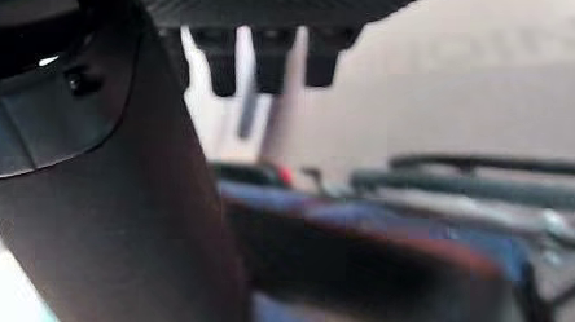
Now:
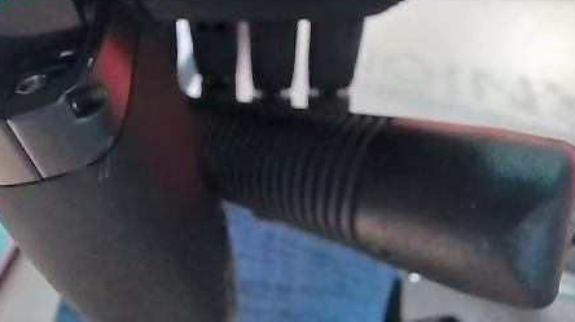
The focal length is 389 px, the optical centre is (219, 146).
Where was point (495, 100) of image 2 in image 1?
[552, 49]
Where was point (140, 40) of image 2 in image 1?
on the gripper
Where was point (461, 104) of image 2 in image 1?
[519, 64]
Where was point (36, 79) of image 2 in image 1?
on the gripper
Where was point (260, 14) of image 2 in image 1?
on the gripper
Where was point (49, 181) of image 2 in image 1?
on the gripper
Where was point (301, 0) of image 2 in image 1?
on the gripper
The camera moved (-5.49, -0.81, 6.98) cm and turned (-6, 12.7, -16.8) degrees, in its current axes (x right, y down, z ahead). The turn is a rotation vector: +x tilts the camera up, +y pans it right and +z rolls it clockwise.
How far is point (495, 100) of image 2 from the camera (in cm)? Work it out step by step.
In image 1: (552, 49)
Lens distortion: small
With the camera's turn undone = (552, 49) rotated by (6, -12.7, 16.8) degrees = (446, 100)
Disparity in x = 446 - 495 = -49 px
Pixels from centre = 446 - 219 = 227 px
Depth = (focal length × move right - pixels from centre × move ahead) / disparity = (389 × (-5.49) - 227 × 6.98) / (-49) = (-2135.61 - 1584.46) / (-49) = -3720.07 / (-49) = 75.9 cm
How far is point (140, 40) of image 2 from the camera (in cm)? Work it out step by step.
In image 1: it moves with the camera, so can't triangulate
Depth by eye ≈ 6.3 cm
